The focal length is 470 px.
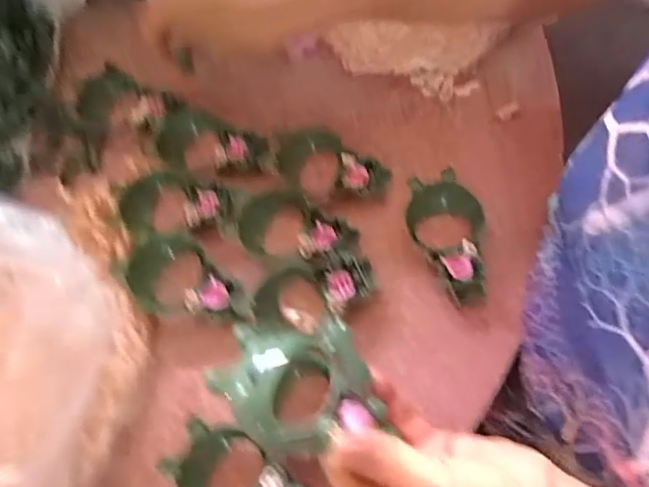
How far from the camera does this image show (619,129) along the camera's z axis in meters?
0.23

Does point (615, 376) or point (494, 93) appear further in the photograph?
point (494, 93)

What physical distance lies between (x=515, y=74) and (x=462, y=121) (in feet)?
0.21

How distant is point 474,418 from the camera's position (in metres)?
0.32

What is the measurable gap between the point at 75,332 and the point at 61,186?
0.17 metres

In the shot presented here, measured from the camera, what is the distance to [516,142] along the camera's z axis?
16.14 inches

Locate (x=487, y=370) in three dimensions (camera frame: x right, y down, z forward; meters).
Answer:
(0.116, 0.090, 0.327)

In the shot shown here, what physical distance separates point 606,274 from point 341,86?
1.008 ft

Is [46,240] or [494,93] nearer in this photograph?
[46,240]

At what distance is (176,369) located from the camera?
0.35 metres

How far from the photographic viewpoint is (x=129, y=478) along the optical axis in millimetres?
325

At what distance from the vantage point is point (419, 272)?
0.36m

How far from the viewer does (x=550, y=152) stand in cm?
40.3

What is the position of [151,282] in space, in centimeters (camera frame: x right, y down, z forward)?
(-13.0, 3.0, 36.6)

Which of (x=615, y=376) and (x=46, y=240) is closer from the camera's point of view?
(x=615, y=376)

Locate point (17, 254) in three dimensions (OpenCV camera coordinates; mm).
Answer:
(-180, 6, 289)

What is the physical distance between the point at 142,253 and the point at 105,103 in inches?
6.72

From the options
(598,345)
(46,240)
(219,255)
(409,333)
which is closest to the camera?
(598,345)

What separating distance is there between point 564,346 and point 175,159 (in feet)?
1.09

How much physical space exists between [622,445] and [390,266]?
185mm

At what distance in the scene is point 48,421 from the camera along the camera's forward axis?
0.30 metres

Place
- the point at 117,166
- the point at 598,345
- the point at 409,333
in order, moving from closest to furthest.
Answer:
1. the point at 598,345
2. the point at 409,333
3. the point at 117,166

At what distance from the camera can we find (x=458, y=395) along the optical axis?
32.4cm
